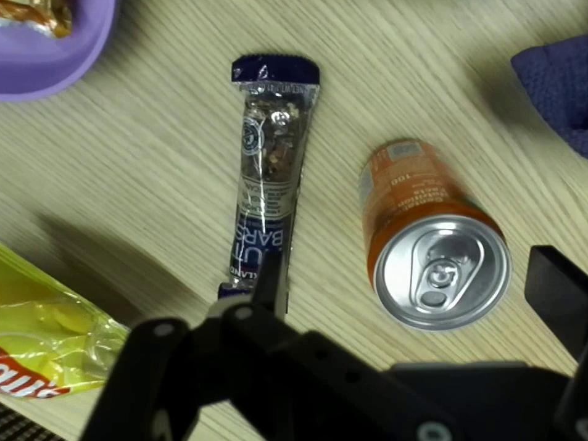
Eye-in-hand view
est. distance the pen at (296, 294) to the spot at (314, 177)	not in view
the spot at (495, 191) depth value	265 millimeters
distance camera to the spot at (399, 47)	236 millimeters
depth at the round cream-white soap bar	round cream-white soap bar not visible
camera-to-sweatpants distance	not in frame
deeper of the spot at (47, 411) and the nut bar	the spot at (47, 411)
